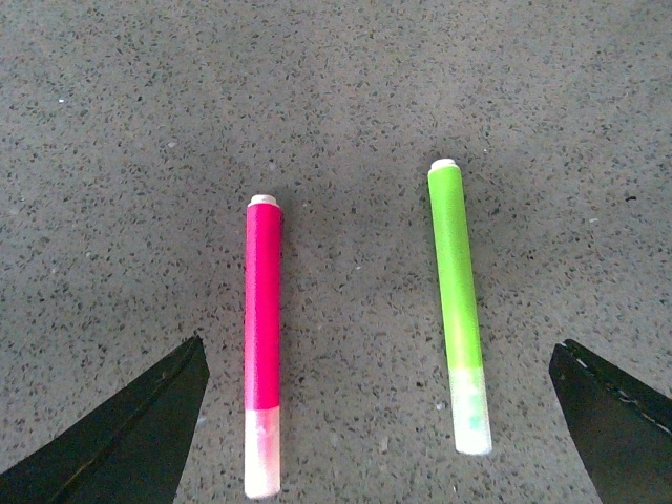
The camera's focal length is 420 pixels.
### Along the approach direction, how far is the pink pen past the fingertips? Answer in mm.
63 millimeters

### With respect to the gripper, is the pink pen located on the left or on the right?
left

